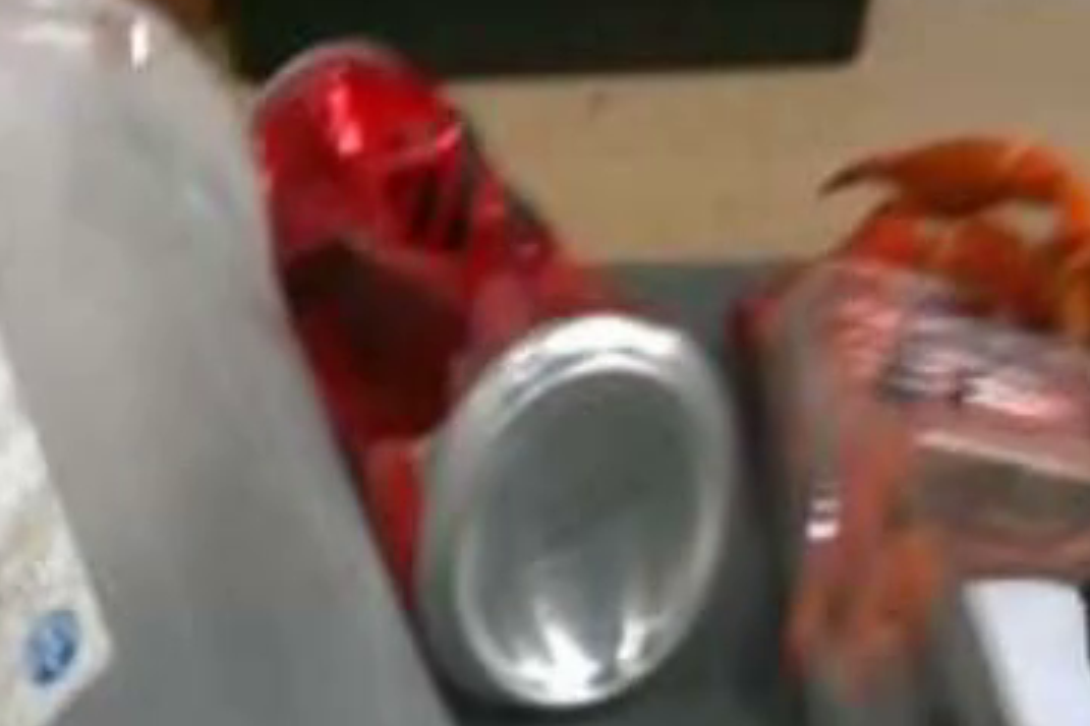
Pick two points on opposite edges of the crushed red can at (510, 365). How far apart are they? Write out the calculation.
Actual size ~ 13.6 cm
Edges: (385, 48), (636, 681)
Apparent size = sqrt((636 - 385)**2 + (681 - 48)**2) = 681 px
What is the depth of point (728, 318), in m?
0.364
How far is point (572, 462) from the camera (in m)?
0.235
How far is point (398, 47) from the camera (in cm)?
49.8
